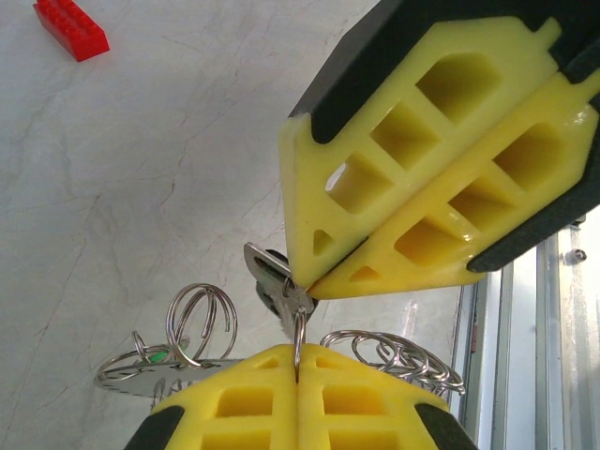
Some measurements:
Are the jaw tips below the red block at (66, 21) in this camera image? Yes.
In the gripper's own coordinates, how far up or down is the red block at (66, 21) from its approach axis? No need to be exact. 9 cm up.
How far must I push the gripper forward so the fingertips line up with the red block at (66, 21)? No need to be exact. 30 cm.
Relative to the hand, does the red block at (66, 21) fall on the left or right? Left.
